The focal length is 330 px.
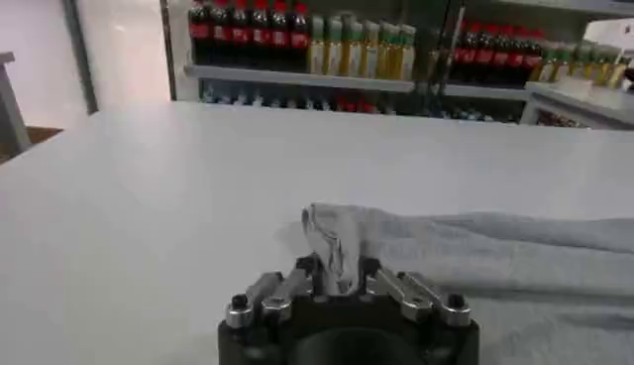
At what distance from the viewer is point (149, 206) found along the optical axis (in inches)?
10.82

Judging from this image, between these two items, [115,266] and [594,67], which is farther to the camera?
[594,67]

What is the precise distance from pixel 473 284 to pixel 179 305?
18.5 cm

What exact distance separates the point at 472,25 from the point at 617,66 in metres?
0.68

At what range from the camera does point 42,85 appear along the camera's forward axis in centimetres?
175.3

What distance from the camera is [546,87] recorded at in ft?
3.74

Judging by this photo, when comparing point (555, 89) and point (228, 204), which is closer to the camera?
point (228, 204)

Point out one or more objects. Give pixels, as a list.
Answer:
- cloth (332, 248)

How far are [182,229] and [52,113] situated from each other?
2.15m

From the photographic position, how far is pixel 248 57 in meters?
1.23

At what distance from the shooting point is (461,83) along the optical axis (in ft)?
4.39

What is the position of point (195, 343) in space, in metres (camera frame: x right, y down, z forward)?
(-0.064, 0.082, 0.169)

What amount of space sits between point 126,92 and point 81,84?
0.22m

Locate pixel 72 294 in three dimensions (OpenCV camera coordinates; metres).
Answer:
(-0.143, 0.062, 0.188)

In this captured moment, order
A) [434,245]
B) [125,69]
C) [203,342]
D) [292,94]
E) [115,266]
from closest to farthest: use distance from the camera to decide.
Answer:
[203,342]
[115,266]
[434,245]
[292,94]
[125,69]

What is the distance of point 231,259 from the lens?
229mm

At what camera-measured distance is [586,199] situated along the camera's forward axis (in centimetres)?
37.2

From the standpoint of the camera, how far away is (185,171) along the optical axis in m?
0.34
